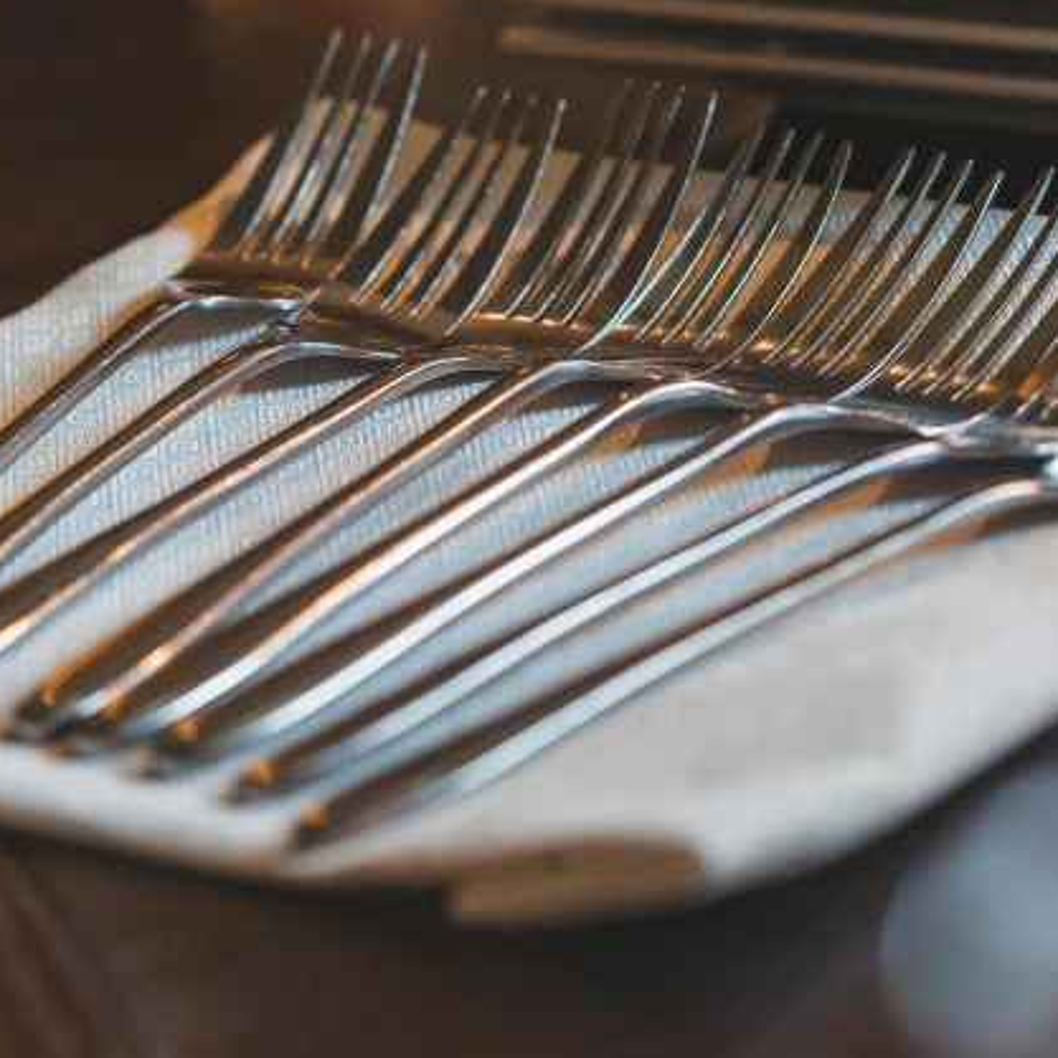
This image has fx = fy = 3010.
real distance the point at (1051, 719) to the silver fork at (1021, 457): 0.049 m
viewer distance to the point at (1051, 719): 0.387 m
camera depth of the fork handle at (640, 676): 0.386 m
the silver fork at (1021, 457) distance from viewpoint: 0.423 m
